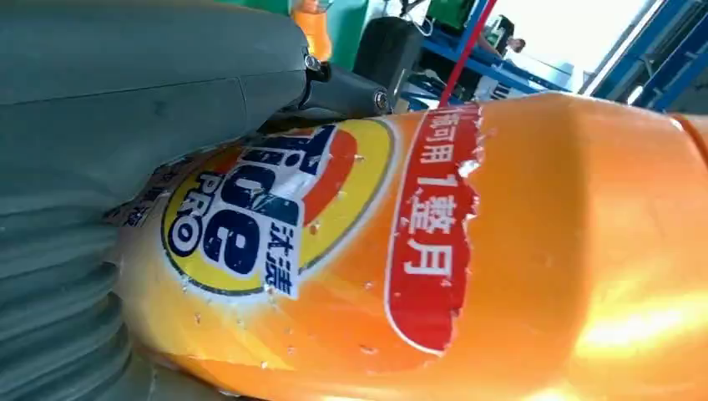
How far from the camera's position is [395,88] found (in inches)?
35.23

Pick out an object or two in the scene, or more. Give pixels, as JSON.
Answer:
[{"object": "label", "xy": [250, 216]}]
